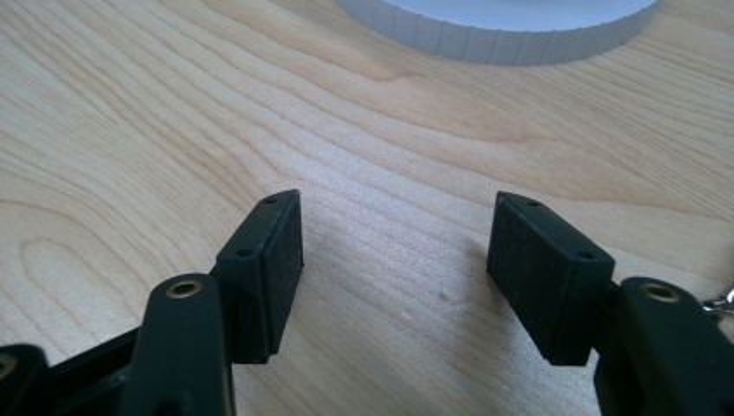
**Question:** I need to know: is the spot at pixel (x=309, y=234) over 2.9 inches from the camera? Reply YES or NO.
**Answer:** YES

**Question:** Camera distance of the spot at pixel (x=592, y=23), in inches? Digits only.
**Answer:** 5.5

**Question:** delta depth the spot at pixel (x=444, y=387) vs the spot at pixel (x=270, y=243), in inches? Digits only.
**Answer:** 0.9

